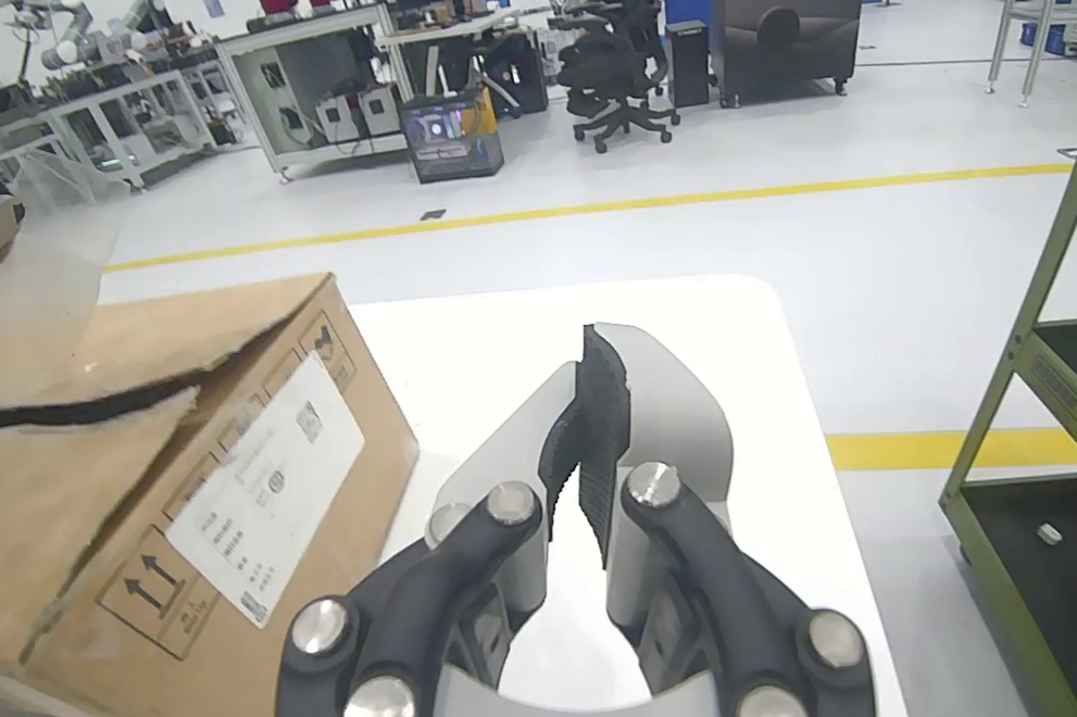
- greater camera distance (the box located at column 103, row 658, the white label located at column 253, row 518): The white label.
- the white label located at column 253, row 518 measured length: 12 centimetres.
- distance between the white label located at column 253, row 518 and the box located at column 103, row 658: 8 centimetres.
